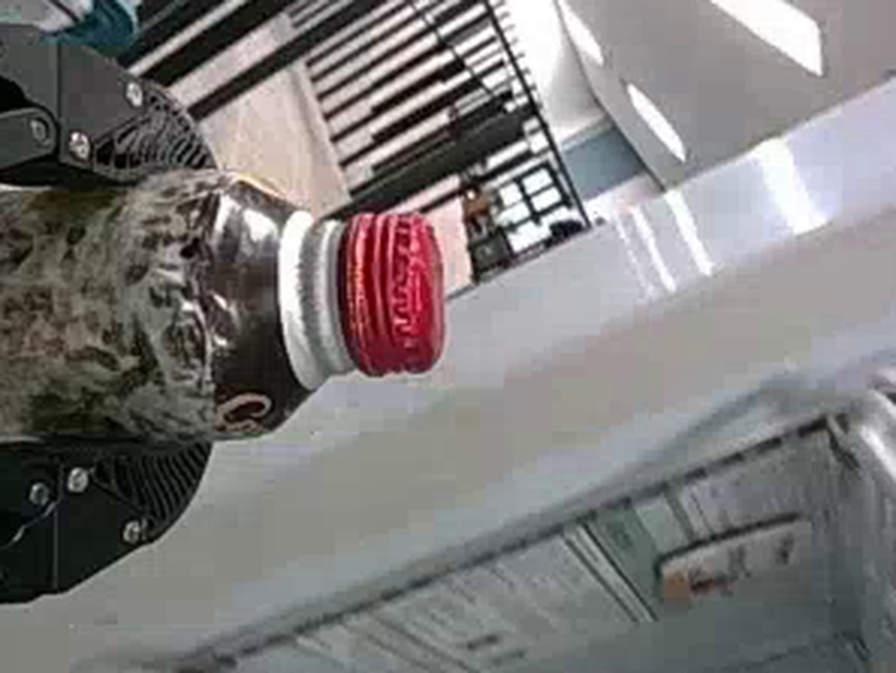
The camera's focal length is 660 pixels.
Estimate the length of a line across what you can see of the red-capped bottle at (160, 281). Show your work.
Actual size ≈ 5.4 cm
Edges: (158, 179), (165, 439)
Apparent size = √((165 − 158)² + (439 − 179)²) = 260 px
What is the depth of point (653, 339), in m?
0.19
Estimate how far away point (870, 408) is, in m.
0.18
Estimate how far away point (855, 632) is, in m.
0.40
